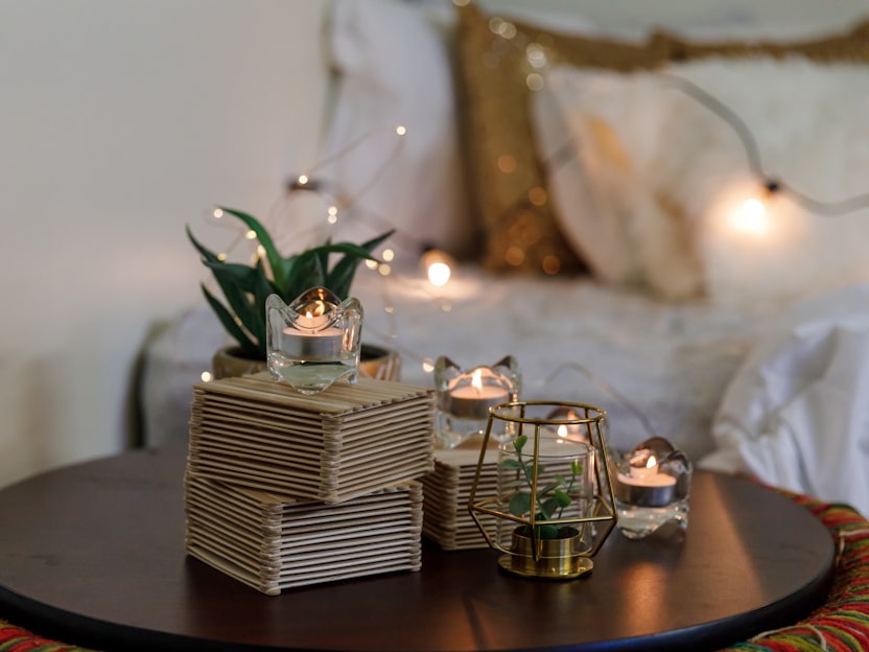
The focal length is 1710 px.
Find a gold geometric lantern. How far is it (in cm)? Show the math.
Location: (545, 489)
Opposite edges: (545, 577), (547, 401)
Apparent size = sqrt((547 - 545)^2 + (577 - 401)^2) = 176 px
Real size ≈ 10.5 cm
Distance = focal length * real size / apparent size = 1710 * 10.5 / 176 = 102.0 cm
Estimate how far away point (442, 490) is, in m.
1.050
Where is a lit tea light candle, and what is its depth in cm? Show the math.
Location: (473, 397)
Opposite edges: (442, 404), (509, 391)
Apparent size = sqrt((509 - 442)^2 + (404 - 391)^2) = 68 px
Real size ≈ 4.6 cm
Distance = focal length * real size / apparent size = 1710 * 4.6 / 68 = 115.7 cm
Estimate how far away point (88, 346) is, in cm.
148.1
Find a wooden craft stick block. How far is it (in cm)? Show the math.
Location: (310, 437)
Opposite edges: (189, 435), (431, 437)
Apparent size = sqrt((431 - 189)^2 + (437 - 435)^2) = 242 px
Real size ≈ 14.0 cm
Distance = focal length * real size / apparent size = 1710 * 14.0 / 242 = 98.9 cm
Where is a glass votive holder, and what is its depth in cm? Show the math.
Location: (313, 340)
Opposite edges: (302, 392), (325, 288)
Apparent size = sqrt((325 - 302)^2 + (392 - 288)^2) = 107 px
Real size ≈ 6.3 cm
Distance = focal length * real size / apparent size = 1710 * 6.3 / 107 = 100.7 cm
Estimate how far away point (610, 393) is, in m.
1.540
